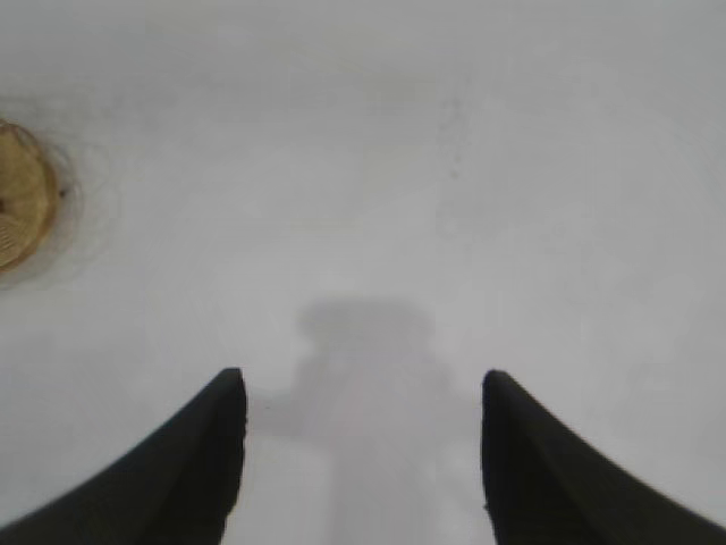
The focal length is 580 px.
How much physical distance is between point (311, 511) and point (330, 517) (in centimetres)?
1.3

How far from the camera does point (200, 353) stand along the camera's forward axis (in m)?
0.390

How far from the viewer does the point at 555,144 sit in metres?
0.413

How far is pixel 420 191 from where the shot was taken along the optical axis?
40.6 cm

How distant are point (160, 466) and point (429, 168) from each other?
13.63 inches

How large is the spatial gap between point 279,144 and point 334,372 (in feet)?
0.530

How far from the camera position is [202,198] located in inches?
15.81

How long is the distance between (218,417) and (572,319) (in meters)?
0.342

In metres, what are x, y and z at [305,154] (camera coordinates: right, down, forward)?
(-0.043, -0.073, 0.406)

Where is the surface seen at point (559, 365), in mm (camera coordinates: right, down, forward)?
(130, 71, 395)

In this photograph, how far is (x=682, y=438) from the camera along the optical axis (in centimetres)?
39.0

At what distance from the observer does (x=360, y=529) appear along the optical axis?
37.8cm

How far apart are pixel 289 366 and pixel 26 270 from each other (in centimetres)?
18.8

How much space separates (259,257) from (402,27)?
193mm

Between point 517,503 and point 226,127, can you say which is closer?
point 517,503

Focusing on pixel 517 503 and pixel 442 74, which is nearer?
pixel 517 503

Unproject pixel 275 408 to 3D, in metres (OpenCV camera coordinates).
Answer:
(-0.061, 0.098, 0.386)

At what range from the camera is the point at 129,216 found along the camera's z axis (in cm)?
40.0

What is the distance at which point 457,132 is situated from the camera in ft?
1.351

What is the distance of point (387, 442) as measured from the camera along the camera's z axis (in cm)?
38.5
